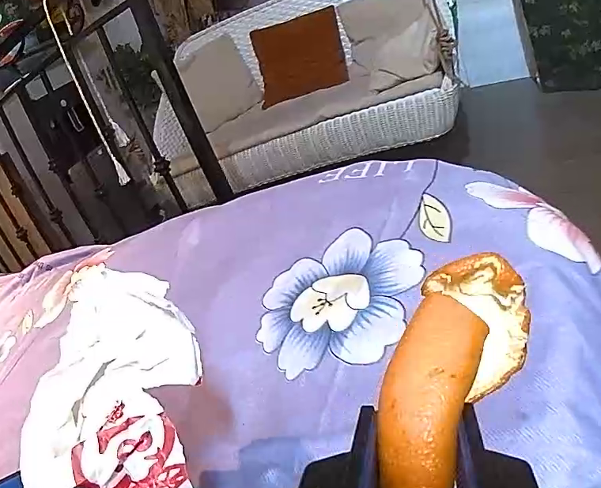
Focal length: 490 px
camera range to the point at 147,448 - 0.6 feet.
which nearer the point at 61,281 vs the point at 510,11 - The point at 61,281.
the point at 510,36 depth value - 7.2 feet.
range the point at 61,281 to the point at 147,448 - 2.0 feet.
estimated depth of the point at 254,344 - 1.2 feet.
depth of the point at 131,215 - 4.0 feet.
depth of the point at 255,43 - 6.2 feet.
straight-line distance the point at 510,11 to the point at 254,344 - 7.9 feet.
